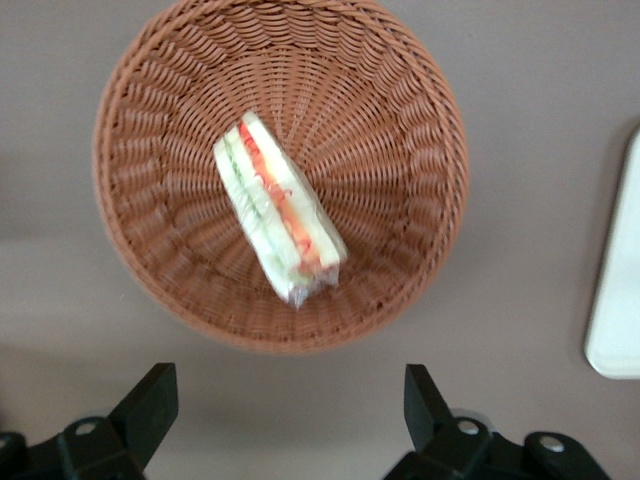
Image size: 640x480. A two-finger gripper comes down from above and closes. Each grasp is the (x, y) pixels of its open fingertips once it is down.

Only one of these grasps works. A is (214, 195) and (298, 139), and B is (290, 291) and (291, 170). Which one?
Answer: A

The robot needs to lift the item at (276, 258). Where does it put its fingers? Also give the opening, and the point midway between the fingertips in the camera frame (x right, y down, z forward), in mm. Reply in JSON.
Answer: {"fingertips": [[246, 271], [339, 193]], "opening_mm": 87, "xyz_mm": [-22, -8, 268]}

